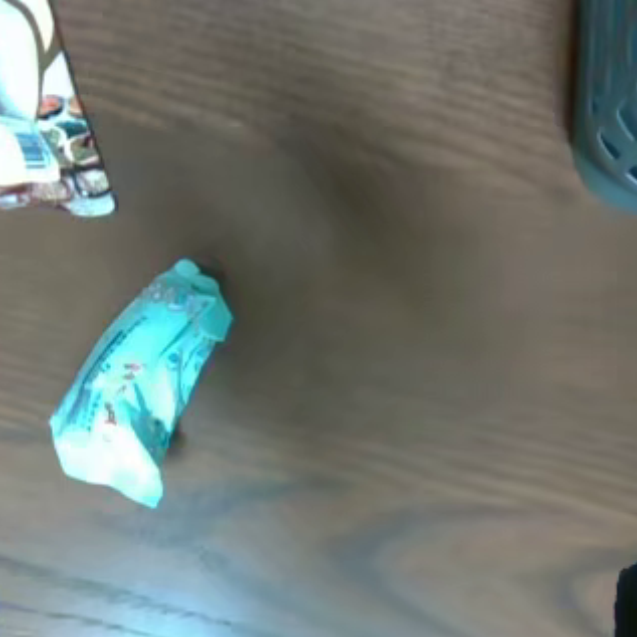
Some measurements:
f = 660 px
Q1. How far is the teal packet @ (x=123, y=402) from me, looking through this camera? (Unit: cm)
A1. 29.0

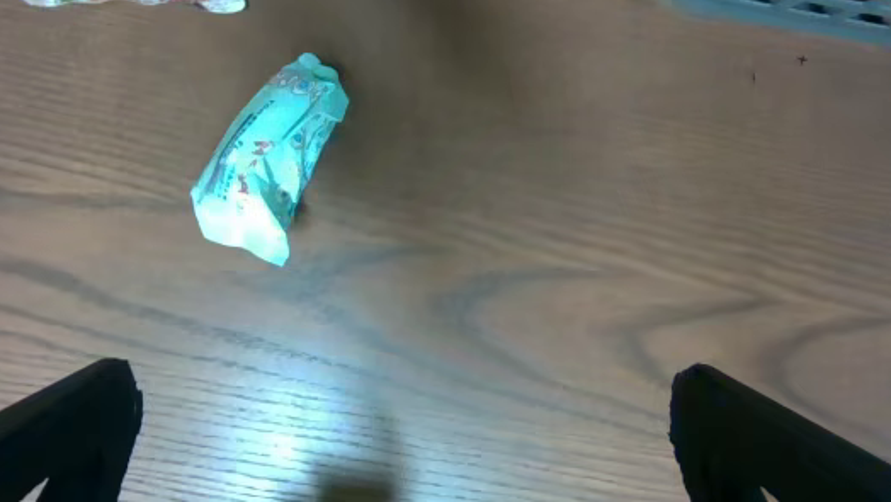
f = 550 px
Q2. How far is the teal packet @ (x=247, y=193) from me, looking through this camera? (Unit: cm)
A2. 27.8

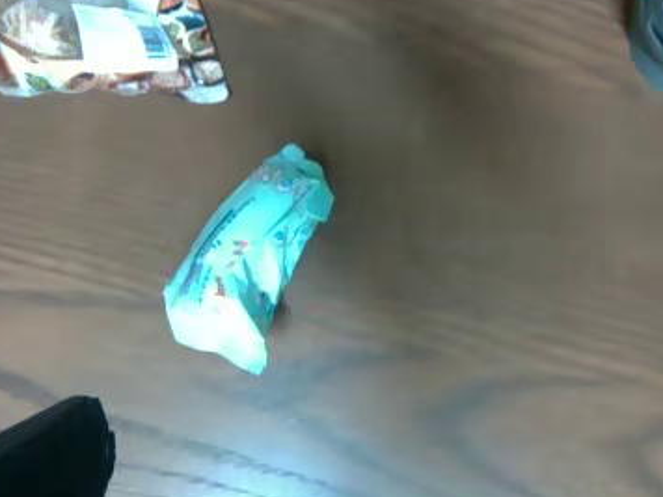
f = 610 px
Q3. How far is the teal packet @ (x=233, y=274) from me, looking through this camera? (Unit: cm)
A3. 29.3

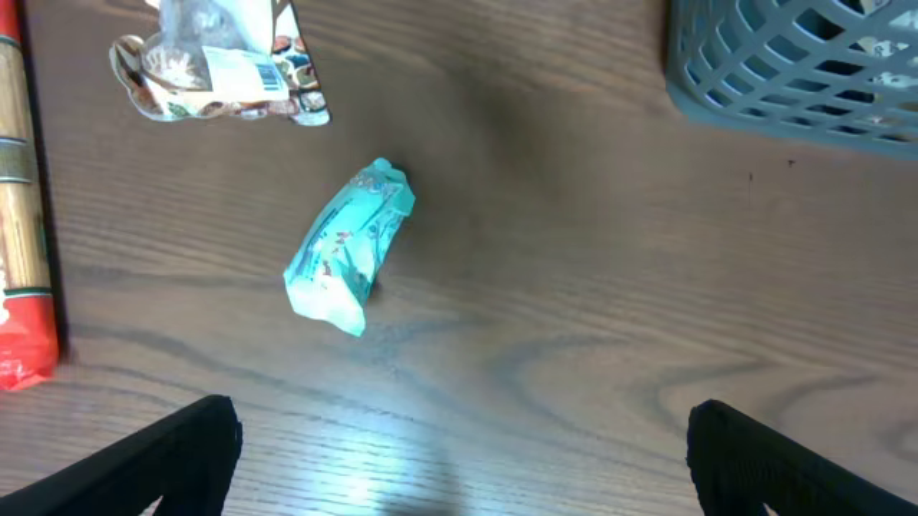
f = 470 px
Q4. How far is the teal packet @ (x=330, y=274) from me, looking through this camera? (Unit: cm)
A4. 28.3

